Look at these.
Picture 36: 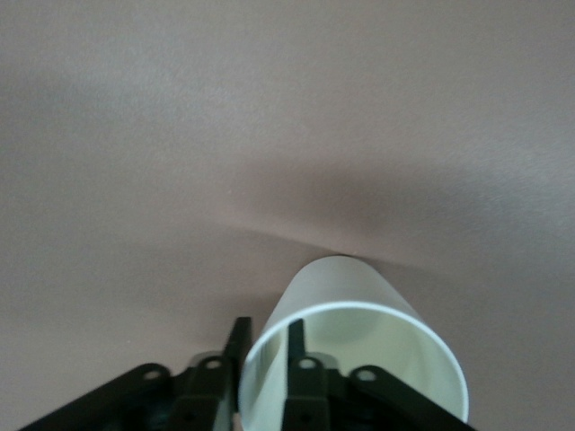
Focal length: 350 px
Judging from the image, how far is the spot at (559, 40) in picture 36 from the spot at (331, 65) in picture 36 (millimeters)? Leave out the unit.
109

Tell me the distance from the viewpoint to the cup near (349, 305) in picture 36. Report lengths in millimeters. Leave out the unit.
110

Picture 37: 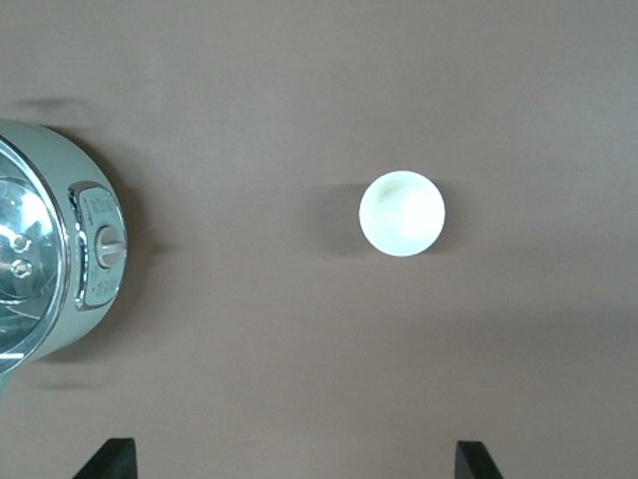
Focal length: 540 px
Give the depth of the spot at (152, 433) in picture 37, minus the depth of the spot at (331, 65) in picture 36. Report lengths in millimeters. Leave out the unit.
451

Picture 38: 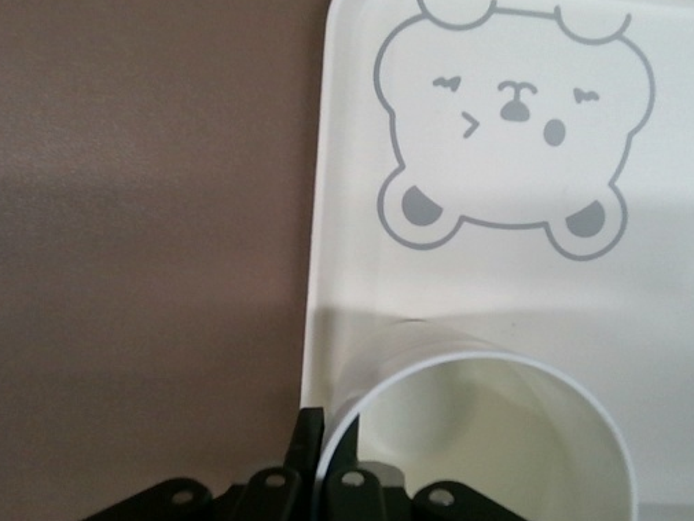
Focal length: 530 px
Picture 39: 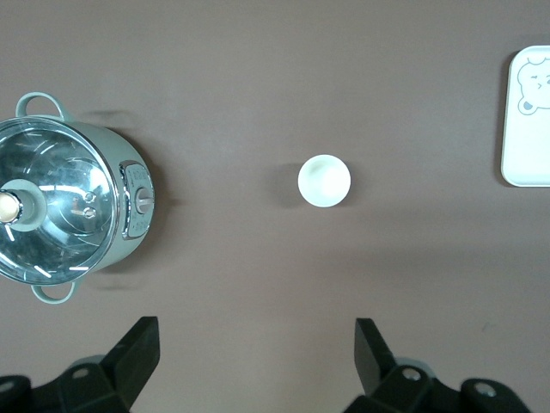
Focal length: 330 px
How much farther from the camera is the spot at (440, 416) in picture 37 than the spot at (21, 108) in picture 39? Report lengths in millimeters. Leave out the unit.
125

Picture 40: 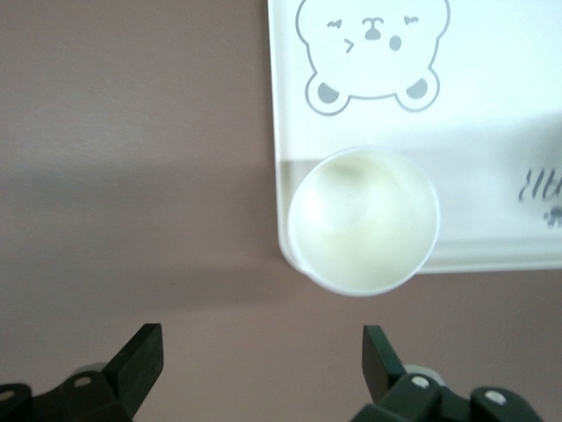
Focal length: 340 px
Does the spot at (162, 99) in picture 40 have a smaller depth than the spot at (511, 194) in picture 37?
yes

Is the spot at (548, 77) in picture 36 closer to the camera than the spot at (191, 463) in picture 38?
yes

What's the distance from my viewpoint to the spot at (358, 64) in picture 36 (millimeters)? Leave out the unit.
172

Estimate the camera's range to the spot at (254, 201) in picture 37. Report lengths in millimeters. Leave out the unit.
587

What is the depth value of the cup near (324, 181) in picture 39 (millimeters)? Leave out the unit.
524

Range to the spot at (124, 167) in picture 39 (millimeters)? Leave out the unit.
490

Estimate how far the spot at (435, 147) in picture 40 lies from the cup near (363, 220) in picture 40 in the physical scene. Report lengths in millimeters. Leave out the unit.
73

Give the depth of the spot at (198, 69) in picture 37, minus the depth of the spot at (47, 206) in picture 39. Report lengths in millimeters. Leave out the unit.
79

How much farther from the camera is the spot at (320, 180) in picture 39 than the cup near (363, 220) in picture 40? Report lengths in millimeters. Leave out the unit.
275

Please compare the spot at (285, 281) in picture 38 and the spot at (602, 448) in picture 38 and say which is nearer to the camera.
spot at (602, 448) in picture 38

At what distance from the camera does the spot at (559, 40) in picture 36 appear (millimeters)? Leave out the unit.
166

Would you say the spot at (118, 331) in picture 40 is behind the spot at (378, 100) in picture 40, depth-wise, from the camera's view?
yes

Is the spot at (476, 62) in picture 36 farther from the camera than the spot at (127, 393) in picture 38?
no

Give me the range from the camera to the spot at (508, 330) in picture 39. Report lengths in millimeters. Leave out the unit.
586

